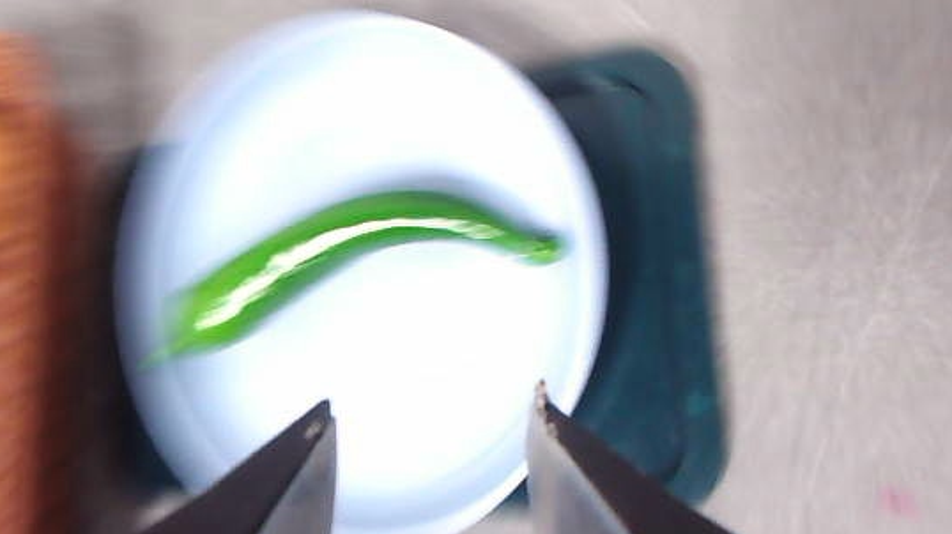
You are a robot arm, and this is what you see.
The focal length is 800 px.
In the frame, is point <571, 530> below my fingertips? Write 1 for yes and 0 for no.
1

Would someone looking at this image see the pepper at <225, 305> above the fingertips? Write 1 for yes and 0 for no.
1

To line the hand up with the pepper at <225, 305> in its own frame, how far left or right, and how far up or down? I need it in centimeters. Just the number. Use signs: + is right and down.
[-7.9, 5.2]

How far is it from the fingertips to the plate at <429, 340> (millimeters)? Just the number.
168

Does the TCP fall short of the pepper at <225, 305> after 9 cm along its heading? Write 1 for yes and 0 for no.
1

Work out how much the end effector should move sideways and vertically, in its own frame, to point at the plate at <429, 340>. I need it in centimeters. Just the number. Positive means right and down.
[-0.1, 6.3]

